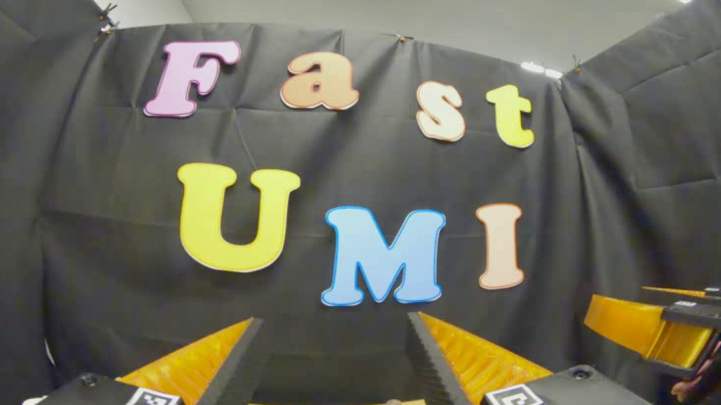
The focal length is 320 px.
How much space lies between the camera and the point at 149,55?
0.89 m

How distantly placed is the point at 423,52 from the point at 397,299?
3.421 ft

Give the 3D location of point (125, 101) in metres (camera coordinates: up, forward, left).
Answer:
(0.402, 0.845, 0.837)

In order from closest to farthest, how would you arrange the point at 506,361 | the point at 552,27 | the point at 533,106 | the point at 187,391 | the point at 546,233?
the point at 187,391, the point at 506,361, the point at 546,233, the point at 533,106, the point at 552,27

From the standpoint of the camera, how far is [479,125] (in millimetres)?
1101

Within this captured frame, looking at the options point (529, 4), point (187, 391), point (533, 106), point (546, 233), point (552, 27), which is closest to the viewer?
point (187, 391)

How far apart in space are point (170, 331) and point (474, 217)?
42.69 inches

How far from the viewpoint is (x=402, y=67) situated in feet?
3.56

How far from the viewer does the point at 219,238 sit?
0.86 metres

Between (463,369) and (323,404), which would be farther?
(323,404)

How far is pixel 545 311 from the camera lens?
841 mm

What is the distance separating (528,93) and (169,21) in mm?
2697

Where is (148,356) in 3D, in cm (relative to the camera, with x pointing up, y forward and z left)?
(-59.1, 73.7, 66.4)

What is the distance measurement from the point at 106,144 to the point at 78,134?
0.15 metres

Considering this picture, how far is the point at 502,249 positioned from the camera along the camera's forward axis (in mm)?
1034

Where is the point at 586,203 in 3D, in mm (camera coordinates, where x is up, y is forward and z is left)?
(-18, 855, -754)

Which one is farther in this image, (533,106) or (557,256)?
(533,106)

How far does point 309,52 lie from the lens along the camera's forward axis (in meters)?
1.03

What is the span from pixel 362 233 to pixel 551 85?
1020 mm

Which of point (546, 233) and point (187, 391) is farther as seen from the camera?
point (546, 233)

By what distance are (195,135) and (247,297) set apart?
60.8 centimetres

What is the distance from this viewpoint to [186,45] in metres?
0.93

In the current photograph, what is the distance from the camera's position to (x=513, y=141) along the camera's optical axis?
1.12m
